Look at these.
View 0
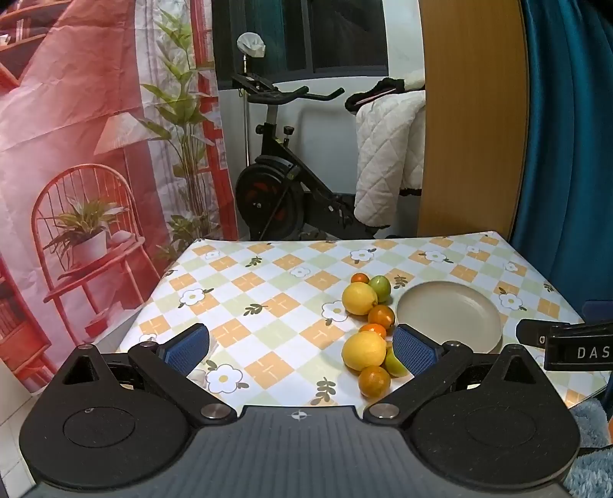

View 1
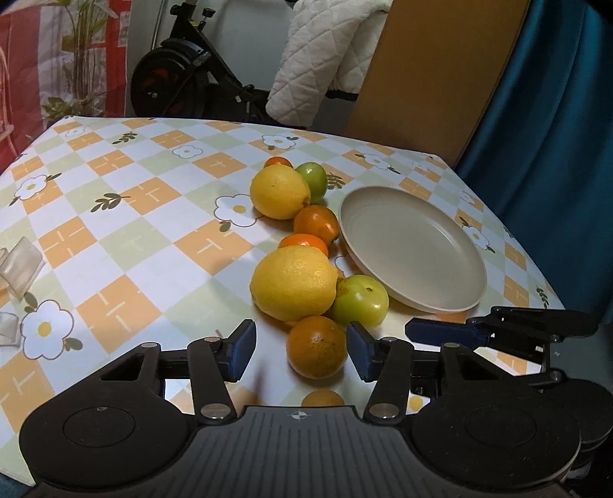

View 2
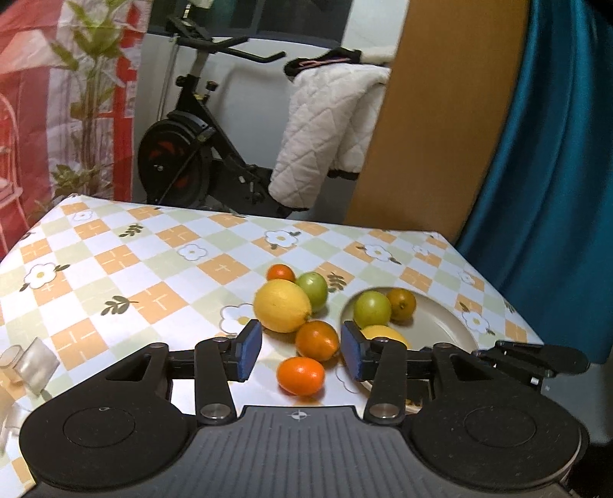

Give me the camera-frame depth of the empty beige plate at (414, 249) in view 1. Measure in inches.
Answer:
About 12.7 inches
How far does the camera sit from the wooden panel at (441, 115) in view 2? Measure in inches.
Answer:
About 22.2 inches
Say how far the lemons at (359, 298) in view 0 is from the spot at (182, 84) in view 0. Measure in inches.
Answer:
About 41.0 inches
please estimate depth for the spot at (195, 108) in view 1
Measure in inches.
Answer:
About 41.9 inches
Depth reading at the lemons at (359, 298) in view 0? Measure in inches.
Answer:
About 18.2 inches
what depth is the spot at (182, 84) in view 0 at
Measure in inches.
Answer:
About 35.8 inches
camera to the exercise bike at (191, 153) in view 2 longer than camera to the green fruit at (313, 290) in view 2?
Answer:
Yes
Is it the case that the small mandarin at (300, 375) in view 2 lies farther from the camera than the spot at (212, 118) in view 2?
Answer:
No
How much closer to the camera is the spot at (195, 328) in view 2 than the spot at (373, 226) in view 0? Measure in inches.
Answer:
30.8 inches
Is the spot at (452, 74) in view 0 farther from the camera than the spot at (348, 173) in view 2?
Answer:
No
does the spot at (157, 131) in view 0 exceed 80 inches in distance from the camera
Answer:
No
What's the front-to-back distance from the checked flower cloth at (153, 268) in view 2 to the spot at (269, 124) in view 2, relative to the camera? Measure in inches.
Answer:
About 36.4 inches
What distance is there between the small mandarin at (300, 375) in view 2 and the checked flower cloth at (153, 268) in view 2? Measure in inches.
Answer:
About 9.5 inches
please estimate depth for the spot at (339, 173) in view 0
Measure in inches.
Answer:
About 61.3 inches
